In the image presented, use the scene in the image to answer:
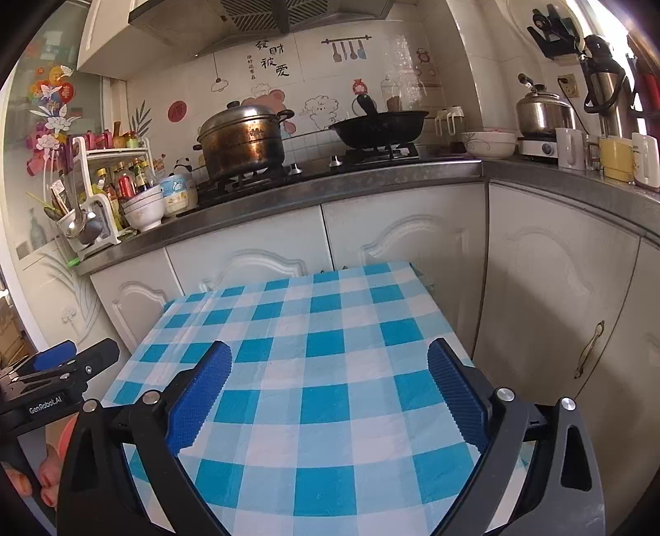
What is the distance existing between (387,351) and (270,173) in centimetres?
63.4

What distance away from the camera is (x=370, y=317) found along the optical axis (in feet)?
1.331

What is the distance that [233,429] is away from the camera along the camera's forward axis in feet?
0.793

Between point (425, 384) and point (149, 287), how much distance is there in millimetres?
722

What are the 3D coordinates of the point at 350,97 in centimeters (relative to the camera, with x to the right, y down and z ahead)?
(7.6, -71.6, 85.9)

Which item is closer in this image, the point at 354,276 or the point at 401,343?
the point at 401,343

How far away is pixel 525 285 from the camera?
442 mm

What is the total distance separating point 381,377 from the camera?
290mm

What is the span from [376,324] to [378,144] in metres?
0.533

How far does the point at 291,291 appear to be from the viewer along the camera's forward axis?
533 millimetres

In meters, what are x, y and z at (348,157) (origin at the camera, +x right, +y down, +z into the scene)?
(0.052, -0.357, 0.728)

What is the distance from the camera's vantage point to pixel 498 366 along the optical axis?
1.905 ft

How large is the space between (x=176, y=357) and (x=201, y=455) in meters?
0.218

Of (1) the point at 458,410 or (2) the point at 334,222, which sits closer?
(1) the point at 458,410

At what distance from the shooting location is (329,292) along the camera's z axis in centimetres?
50.1

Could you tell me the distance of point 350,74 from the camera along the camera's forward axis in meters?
0.811

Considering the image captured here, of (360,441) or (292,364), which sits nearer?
(360,441)
